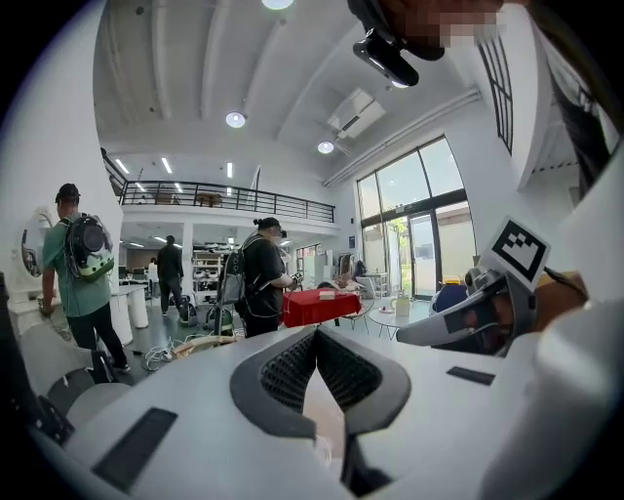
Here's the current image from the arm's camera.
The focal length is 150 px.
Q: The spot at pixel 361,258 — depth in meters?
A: 5.09m
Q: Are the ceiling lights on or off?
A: Switched on
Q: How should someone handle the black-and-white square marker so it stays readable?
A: Hold it by the edges and keep it flat and clean.
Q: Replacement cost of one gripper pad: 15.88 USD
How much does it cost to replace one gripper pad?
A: Replacing one gripper pad costs 15.88 USD.
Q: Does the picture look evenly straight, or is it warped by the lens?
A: It is warped by a wide fisheye-style lens, with dark rounded corners.
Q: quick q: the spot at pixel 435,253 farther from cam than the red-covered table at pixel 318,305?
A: yes
